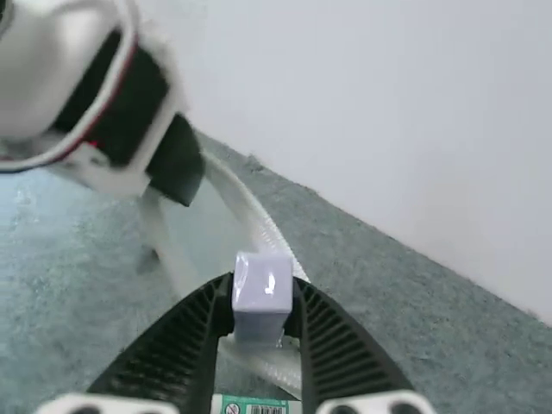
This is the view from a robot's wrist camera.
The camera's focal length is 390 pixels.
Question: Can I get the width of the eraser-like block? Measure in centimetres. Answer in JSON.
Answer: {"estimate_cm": 1.7}

